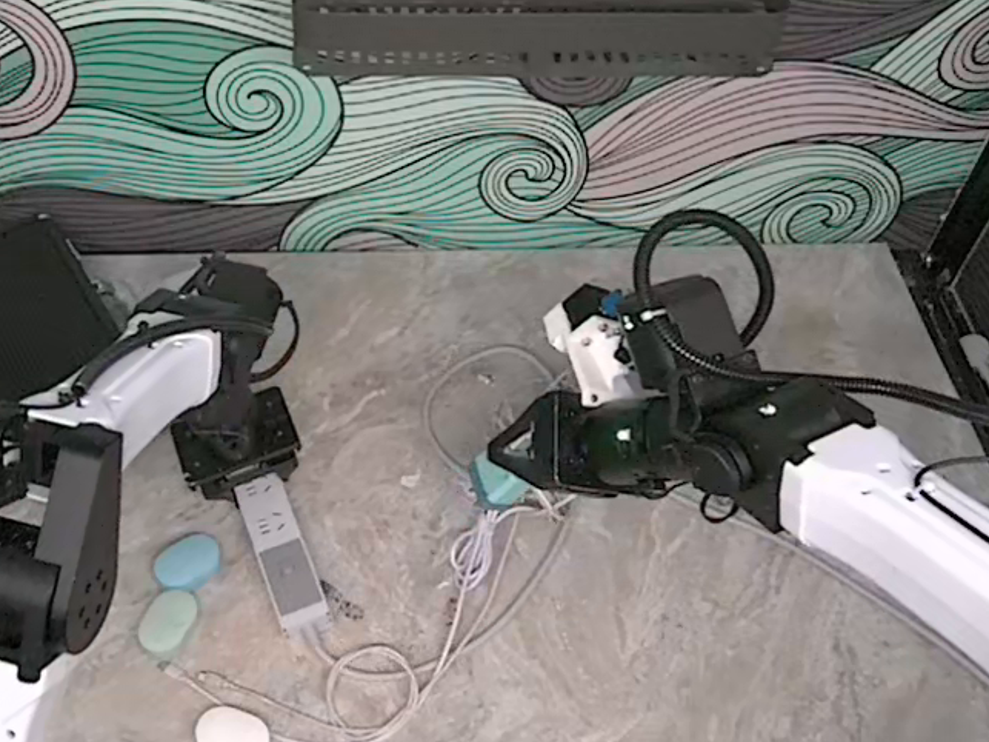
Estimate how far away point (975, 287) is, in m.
1.230
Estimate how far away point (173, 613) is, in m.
0.943
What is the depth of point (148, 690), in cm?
92.1
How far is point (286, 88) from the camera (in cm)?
112.3
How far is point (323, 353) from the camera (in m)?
1.160
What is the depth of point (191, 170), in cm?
120.0
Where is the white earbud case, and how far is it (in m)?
(233, 733), 0.878 m
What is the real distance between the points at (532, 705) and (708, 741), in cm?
14.1
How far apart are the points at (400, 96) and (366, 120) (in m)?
0.046
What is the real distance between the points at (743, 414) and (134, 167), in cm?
77.3
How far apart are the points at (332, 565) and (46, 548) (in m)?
0.430
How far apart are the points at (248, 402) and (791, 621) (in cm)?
50.4
